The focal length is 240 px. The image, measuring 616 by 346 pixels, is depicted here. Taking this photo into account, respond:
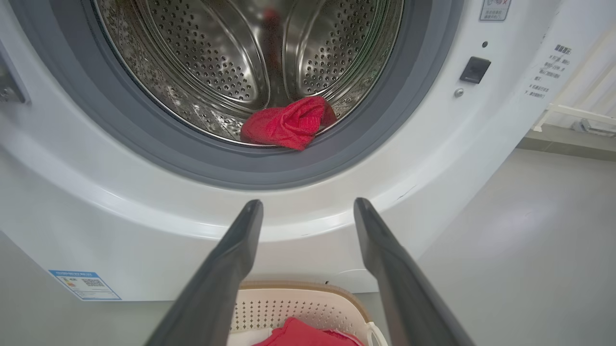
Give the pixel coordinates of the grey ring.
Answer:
[288, 169]

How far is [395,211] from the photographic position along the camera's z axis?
1.007 feet

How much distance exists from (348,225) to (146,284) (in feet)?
1.069

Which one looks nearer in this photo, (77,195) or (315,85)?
(77,195)

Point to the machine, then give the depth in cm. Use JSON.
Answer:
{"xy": [308, 203], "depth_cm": 30.8}

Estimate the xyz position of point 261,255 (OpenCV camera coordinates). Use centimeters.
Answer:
(-6.6, 12.7, 33.6)

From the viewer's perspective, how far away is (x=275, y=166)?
0.278 meters

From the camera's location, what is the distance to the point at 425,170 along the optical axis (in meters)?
0.278

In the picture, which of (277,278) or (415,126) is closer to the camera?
(415,126)

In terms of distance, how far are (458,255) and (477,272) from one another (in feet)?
0.174

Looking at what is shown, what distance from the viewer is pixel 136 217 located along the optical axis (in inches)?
10.37

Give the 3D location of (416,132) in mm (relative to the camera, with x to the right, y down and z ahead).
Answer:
(119, -38, 254)

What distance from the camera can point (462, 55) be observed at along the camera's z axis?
205 millimetres

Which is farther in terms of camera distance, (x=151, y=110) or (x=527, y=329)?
(x=527, y=329)

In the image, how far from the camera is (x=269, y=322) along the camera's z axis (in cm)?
39.7

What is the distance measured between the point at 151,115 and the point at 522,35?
1.194ft

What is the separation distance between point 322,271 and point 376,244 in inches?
13.52

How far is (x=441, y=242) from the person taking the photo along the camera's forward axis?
626 millimetres

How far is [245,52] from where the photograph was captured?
0.491m
